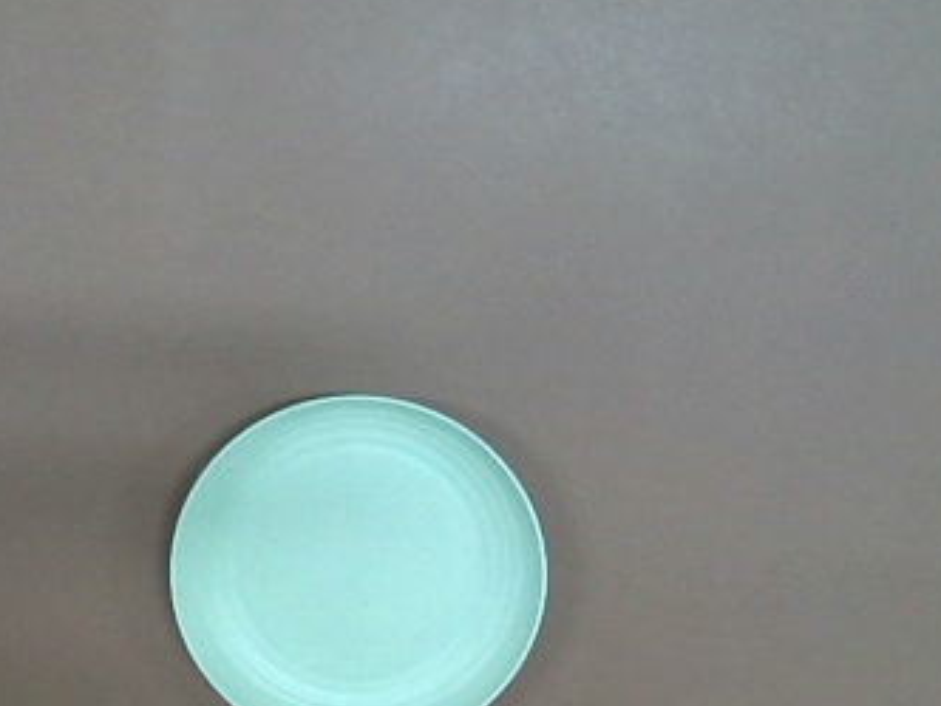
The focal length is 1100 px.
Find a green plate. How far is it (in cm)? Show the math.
Pixel: (361, 551)
Edge pixels: (171, 574), (545, 574)
Size in the image = 545 - 171 = 374 px
Real size ≈ 22.2 cm
Distance = focal length × real size / size in the image = 1100 × 22.2 / 374 = 65.3 cm
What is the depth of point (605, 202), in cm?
62.4
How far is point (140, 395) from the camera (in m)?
0.655
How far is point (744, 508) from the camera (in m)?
0.654
